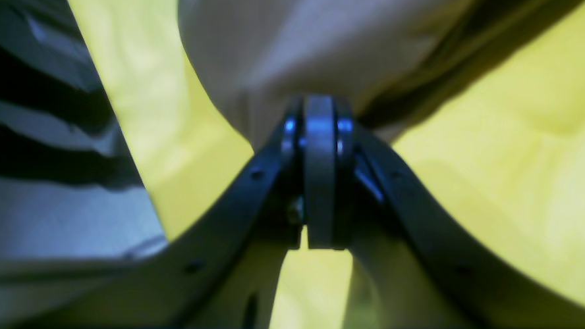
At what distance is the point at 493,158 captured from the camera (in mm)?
165

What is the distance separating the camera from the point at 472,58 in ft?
0.582

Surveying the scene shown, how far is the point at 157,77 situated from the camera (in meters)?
0.268

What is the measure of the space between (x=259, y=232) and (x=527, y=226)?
0.453 feet

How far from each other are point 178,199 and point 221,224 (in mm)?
177

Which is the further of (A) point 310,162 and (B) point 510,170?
(B) point 510,170

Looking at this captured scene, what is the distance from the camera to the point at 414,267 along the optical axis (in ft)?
0.208

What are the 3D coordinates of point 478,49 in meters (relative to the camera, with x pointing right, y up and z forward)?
(0.096, 0.060, 0.175)

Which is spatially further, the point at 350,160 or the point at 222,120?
the point at 222,120

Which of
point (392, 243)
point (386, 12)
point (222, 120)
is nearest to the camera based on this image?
point (392, 243)

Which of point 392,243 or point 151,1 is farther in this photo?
point 151,1

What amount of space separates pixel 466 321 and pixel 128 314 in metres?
0.045

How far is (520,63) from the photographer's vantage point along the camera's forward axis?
0.167 metres

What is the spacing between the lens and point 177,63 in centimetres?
26.3

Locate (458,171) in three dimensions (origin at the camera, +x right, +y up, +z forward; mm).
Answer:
(82, -3, 171)

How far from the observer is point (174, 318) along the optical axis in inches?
1.97

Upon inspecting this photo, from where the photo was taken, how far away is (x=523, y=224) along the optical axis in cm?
15.5

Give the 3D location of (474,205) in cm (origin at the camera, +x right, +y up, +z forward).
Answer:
(8.6, -1.9, 16.5)

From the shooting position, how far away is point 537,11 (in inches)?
6.63

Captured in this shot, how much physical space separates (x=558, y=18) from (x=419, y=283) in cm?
17.8

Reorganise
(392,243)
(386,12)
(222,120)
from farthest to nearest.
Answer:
(222,120)
(386,12)
(392,243)

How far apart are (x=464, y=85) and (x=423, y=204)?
13.0cm

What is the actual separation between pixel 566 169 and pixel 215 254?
0.162 m
